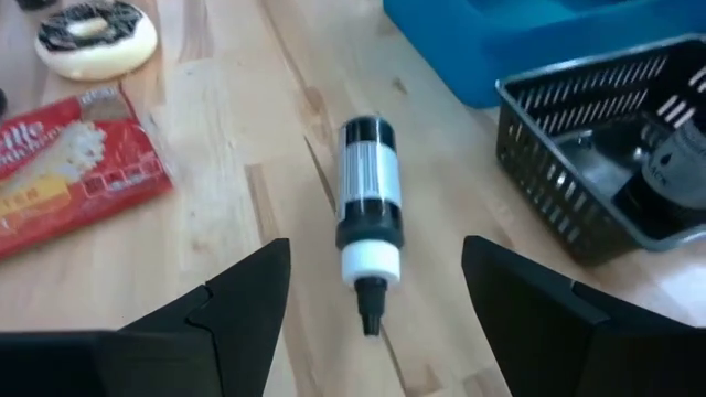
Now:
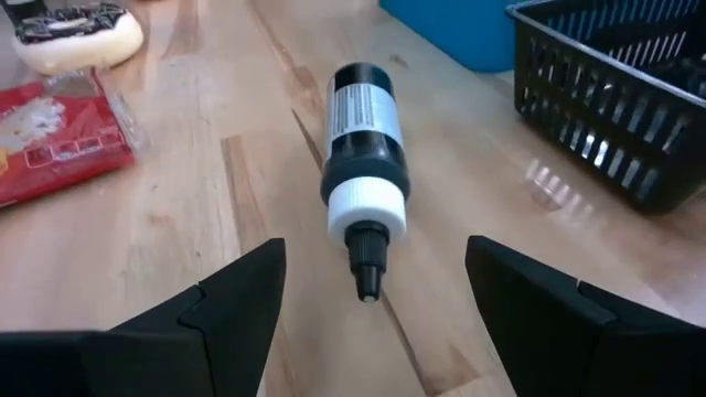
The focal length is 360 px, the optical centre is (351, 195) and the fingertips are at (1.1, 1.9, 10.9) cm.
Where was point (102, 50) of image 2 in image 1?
[123, 58]
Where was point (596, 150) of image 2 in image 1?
[552, 209]
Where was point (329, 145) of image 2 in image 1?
[342, 200]
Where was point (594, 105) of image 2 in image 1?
[552, 182]
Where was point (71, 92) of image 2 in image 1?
[106, 113]
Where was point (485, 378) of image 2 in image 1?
[447, 389]
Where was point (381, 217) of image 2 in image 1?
[382, 274]
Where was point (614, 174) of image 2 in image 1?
[563, 231]
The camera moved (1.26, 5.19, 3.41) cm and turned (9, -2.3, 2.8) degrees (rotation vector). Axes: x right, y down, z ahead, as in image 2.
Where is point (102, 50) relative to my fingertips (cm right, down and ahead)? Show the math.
Match in image 1: (123, 58)
Lens distortion: small
Corrected for the turn = (123, 58) rotated by (-9, 2.3, -2.8) degrees = (147, 132)
Disparity in y = 132 - 50 = 82 px
Pixels from centre = 132 - 195 = -63 px
Depth = (focal length · move down - pixels from centre · move ahead) / disparity = (360 · 5.19 - (-63) · 3.41) / 82 = (1868.4 - (-214.83)) / 82 = 2083.23 / 82 = 25.4 cm
Right of the camera ≈ -17.9 cm
Down from the camera ≈ -10.4 cm
Offset = (right, down, depth) - fingertips = (-17.9, -10.4, 25.4) - (1.1, 1.9, 10.9) = (-19.0, -12.3, 14.5) cm
Would closing now pinch that exact spot? no
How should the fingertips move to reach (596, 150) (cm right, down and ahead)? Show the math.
Match in image 1: (552, 209)
Lens distortion: small
Corrected for the turn = (552, 209) rotated by (-9, 2.3, -2.8) degrees = (577, 257)
Disparity in y = 257 - 150 = 107 px
Pixels from centre = 257 - 195 = 62 px
Depth = (focal length · move down - pixels from centre · move ahead) / disparity = (360 · 5.19 - 62 · 3.41) / 107 = (1868.4 - 211.42) / 107 = 1656.98 / 107 = 15.5 cm
Right of the camera ≈ 10.7 cm
Down from the camera ≈ -2.0 cm
Offset = (right, down, depth) - fingertips = (10.7, -2.0, 15.5) - (1.1, 1.9, 10.9) = (9.6, -3.9, 4.6) cm
Would closing now pinch that exact spot? no
